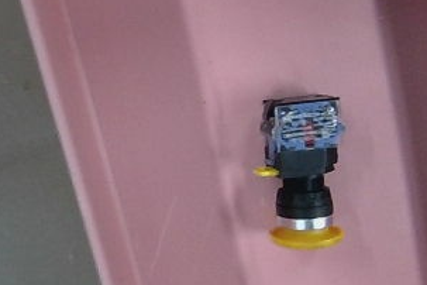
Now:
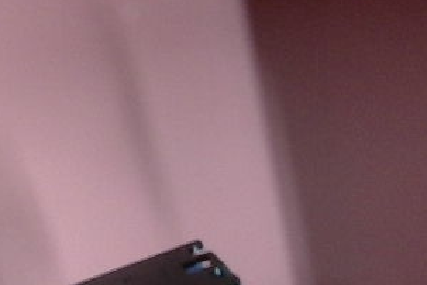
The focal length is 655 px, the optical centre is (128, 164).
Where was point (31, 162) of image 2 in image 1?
[241, 44]
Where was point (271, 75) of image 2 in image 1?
out of view
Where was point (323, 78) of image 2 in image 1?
out of view
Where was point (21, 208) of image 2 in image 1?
[235, 71]
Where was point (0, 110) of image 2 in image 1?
[225, 14]
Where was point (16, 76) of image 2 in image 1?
out of view
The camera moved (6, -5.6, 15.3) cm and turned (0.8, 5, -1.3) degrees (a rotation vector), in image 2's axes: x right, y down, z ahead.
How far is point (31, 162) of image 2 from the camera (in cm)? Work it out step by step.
In image 1: (241, 44)
Lens distortion: small
With the camera's turn undone = (241, 44) rotated by (-0.8, -5, 1.3) degrees = (185, 57)
Disparity in x = 185 - 31 = 154 px
Pixels from centre = 185 - 128 = 57 px
Depth = (focal length × move right - pixels from centre × move ahead) / disparity = (655 × 6 - 57 × 15.3) / 154 = (3930 - 872.1) / 154 = 3057.9 / 154 = 19.9 cm
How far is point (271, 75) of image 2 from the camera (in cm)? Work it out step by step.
In image 1: out of view, so can't triangulate
Depth ≈ 20.0 cm
